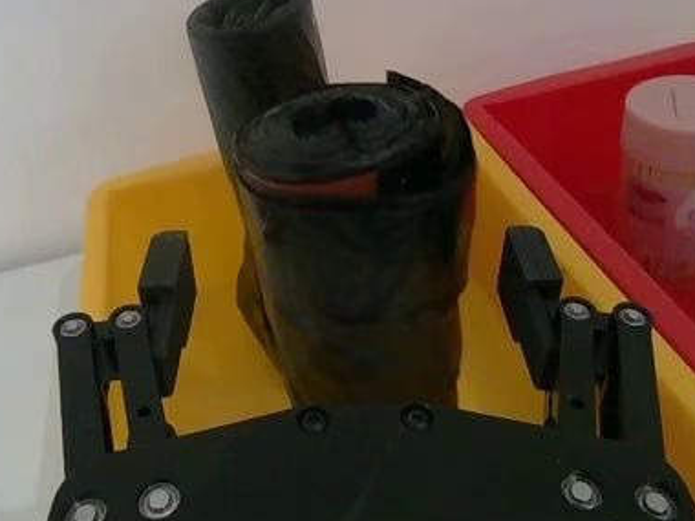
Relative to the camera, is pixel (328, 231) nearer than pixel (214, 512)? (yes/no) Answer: no
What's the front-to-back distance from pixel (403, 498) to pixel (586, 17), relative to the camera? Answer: 30.8 centimeters
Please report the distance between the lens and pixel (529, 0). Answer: 39.9 centimeters
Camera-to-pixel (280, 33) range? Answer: 21.2 centimeters
